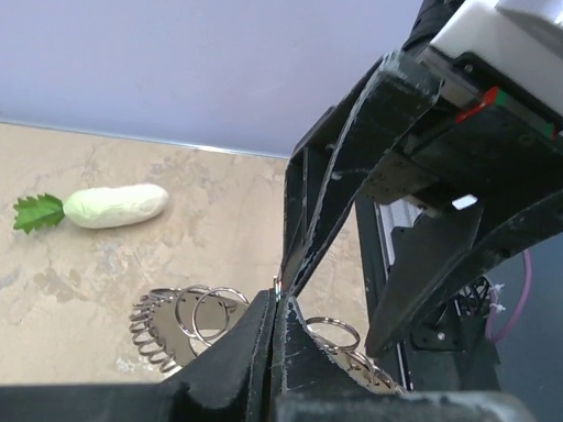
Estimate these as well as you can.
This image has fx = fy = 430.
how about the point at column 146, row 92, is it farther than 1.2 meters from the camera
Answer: no
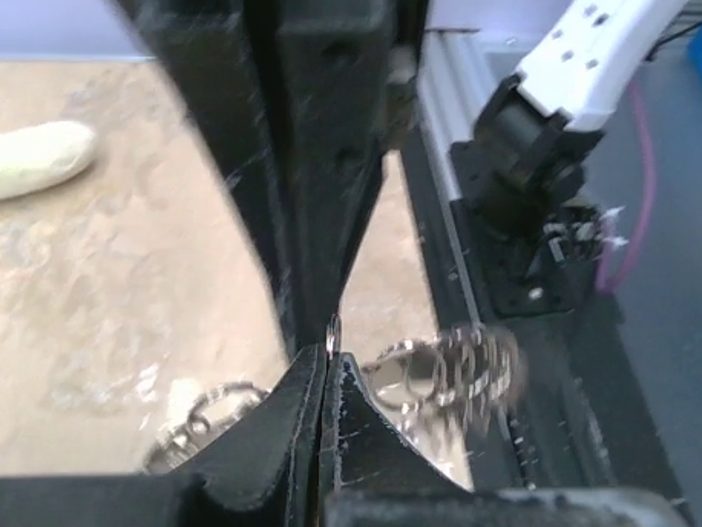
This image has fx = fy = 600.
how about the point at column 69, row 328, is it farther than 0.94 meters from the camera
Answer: no
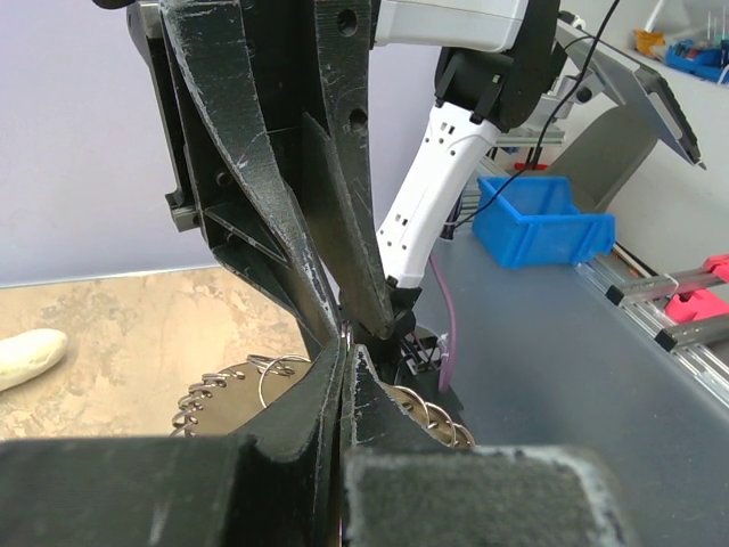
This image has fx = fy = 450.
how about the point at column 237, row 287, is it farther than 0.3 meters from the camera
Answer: yes
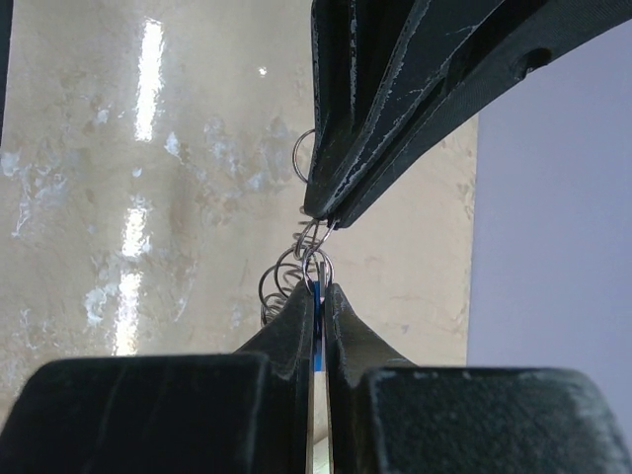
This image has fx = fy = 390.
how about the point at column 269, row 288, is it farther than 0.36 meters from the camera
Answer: yes
